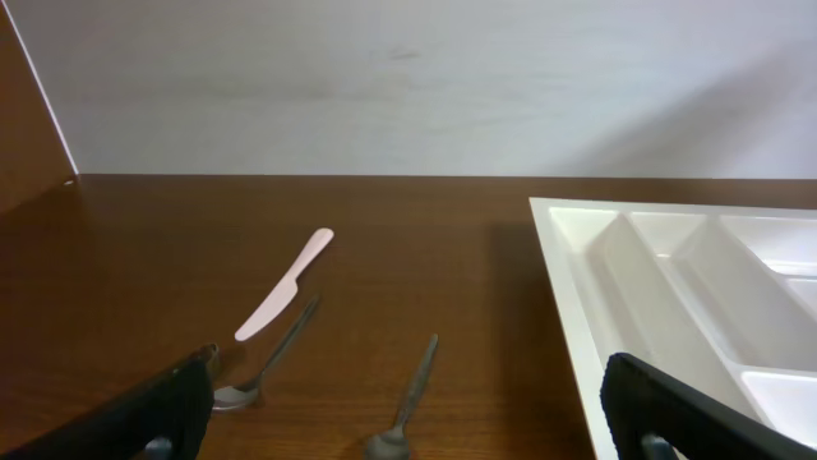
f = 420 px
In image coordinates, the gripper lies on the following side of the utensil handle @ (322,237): right.
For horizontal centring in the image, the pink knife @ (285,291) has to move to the right.
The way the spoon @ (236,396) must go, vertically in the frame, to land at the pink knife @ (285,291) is up.
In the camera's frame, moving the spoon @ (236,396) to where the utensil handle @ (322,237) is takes 2.1 cm to the right, 10.6 cm up and 17.9 cm forward.
